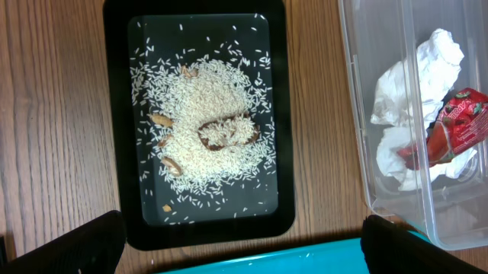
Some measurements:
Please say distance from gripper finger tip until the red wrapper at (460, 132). approx. 33.9 cm
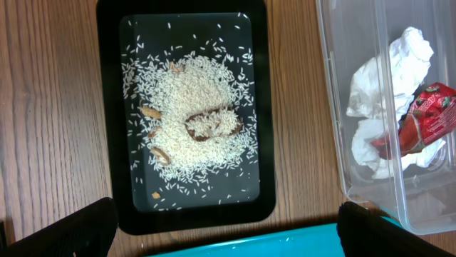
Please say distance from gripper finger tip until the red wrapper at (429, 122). approx. 34.0 cm
